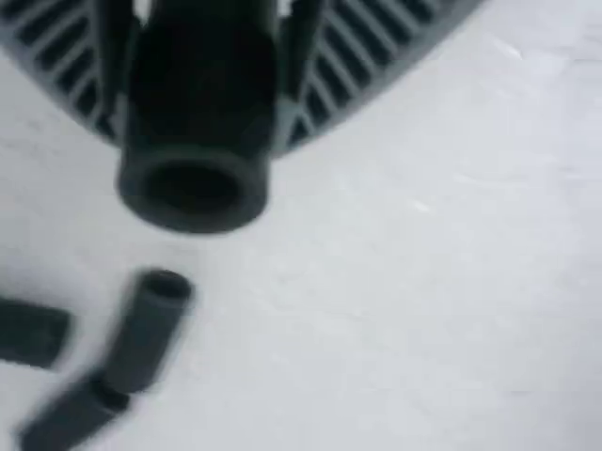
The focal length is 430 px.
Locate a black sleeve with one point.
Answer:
(192, 149)

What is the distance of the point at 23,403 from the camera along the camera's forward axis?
20.9 cm

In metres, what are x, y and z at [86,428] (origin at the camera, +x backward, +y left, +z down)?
(-0.202, 0.099, 0.099)

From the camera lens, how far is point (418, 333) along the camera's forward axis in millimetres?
222

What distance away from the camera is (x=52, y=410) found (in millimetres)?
206

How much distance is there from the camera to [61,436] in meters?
0.201

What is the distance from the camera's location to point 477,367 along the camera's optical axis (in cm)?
21.2

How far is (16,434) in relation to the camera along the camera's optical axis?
0.202 m

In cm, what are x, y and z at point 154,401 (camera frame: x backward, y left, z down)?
(-20.9, 6.8, 8.9)

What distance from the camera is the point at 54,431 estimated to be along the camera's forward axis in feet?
0.662

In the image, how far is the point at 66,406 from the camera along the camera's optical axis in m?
0.207
